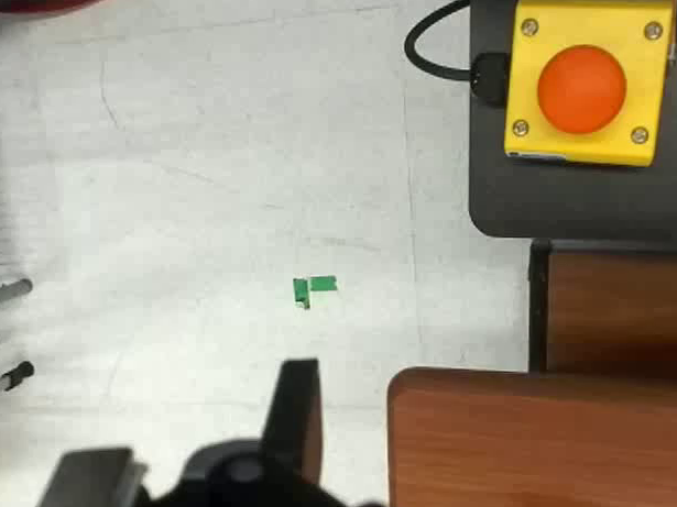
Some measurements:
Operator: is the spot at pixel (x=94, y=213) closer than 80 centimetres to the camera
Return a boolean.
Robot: False
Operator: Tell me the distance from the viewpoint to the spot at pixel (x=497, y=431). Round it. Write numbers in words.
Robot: Forty-four centimetres.
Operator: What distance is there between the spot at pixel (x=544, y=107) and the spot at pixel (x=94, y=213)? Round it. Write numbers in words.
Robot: One hundred ten centimetres.
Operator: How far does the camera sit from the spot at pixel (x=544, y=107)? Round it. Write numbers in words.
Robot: Forty centimetres.
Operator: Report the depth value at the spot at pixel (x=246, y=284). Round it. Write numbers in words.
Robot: One hundred thirty-two centimetres.
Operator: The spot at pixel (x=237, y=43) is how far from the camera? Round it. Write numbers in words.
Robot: One hundred twenty-four centimetres.
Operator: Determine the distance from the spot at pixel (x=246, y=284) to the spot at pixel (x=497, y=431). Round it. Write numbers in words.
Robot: Ninety centimetres.
